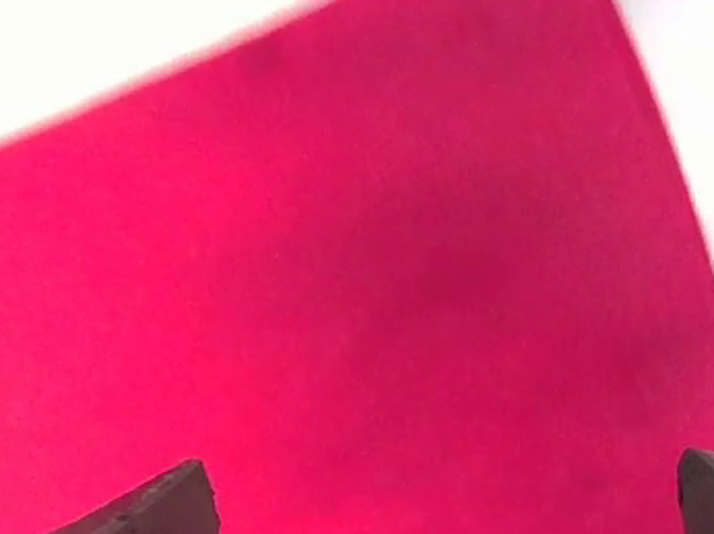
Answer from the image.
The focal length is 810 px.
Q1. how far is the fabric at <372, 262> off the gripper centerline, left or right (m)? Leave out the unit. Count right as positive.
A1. -0.020

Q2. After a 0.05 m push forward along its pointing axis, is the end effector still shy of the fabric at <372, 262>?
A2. yes

